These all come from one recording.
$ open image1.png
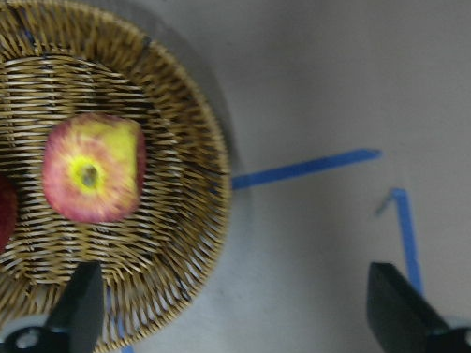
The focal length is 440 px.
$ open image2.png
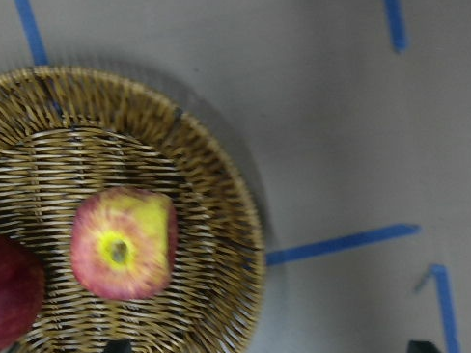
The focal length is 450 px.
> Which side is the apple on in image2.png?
left
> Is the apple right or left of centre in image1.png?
left
